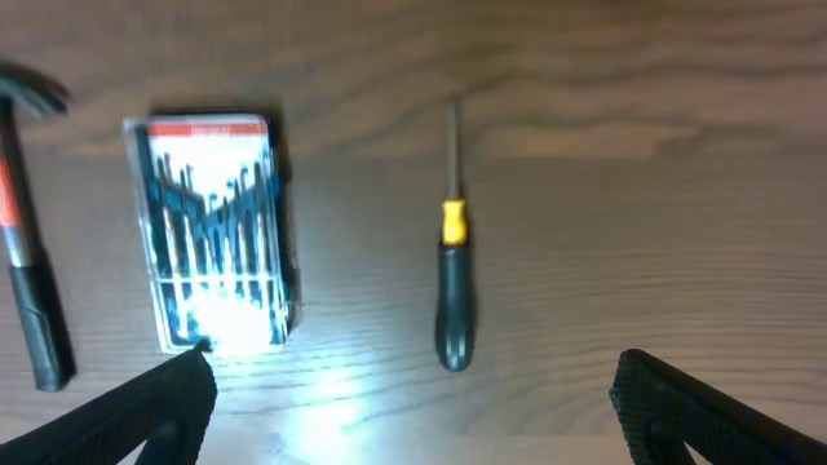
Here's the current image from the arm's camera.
Operator: Sweeping the gripper from the image's right edge toward its left edge, which object does it meet first, the hammer seen at x=31, y=284 or the yellow-and-black screwdriver seen at x=451, y=284?
Robot: The yellow-and-black screwdriver.
Operator: To get the hammer seen at x=31, y=284 farther from the gripper, should someone slide it right or left in the camera image?
Robot: Left.
